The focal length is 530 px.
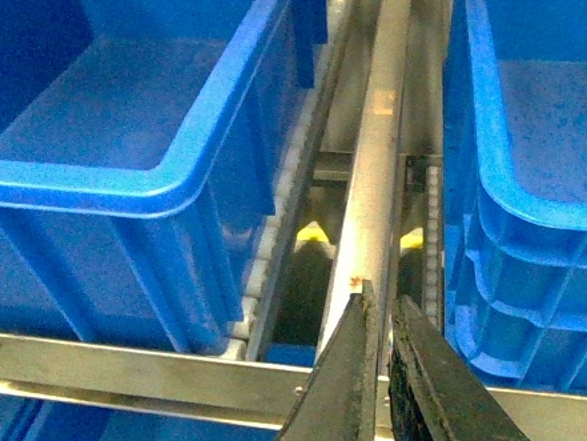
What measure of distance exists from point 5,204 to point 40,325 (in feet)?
0.470

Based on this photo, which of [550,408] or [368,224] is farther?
[368,224]

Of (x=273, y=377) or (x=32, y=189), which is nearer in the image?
(x=32, y=189)

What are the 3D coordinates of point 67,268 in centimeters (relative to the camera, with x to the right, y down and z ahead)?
(-12.7, 2.7, 31.1)

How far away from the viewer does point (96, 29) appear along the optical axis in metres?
0.720

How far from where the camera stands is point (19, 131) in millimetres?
596

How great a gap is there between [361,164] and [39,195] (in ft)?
0.895

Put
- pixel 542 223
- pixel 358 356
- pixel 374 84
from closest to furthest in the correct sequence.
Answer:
pixel 358 356, pixel 542 223, pixel 374 84

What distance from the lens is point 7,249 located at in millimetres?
304

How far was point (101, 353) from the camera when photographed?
0.363 m

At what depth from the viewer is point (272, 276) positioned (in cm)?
43.1

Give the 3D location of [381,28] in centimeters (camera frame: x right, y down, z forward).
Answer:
(10.6, -23.2, 62.4)

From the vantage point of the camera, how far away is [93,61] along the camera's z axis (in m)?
0.694

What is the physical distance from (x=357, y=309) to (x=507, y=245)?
0.515ft

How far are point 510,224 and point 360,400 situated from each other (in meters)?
0.171

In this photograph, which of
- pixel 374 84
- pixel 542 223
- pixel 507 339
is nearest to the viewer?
pixel 542 223

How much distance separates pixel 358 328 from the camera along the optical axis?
0.087 metres

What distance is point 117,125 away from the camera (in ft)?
1.946

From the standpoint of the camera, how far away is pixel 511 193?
0.214 meters

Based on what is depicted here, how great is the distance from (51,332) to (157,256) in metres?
0.140

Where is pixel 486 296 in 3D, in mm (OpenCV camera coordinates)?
(98, 39, 264)

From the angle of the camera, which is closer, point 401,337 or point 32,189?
point 401,337

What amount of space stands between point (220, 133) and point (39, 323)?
0.196m
